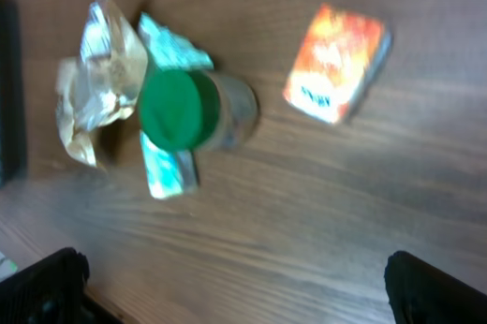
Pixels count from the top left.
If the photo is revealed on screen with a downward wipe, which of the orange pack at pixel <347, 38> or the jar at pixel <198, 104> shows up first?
The orange pack
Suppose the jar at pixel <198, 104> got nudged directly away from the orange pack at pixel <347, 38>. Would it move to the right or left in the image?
Left
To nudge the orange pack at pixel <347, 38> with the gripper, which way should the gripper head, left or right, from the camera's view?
Right
